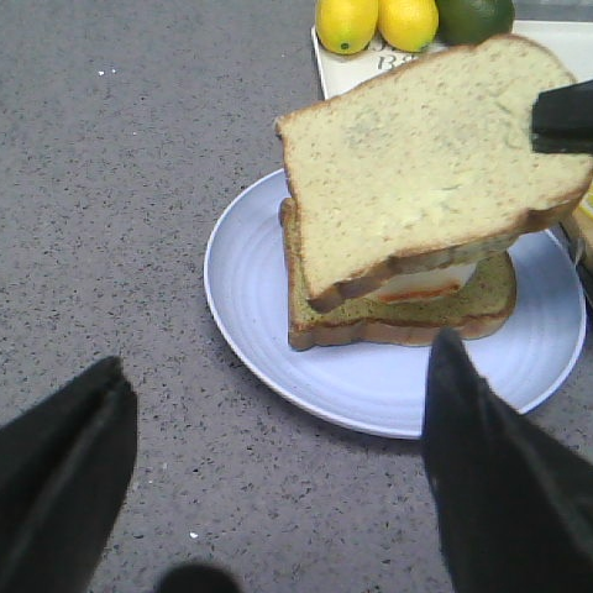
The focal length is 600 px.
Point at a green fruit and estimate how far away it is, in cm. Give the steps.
Position in the image: (468, 21)
Opposite edges: (440, 22), (512, 22)
Apparent span = 512 − 440 = 72 px
Actual span ≈ 6.6 cm
Depth = focal length × actual span / apparent span = 600 × 6.6 / 72 = 55.0 cm
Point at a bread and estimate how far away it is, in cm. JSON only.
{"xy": [416, 173], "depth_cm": 29.1}
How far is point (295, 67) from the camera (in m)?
0.585
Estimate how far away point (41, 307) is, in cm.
36.9
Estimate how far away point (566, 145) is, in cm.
26.7
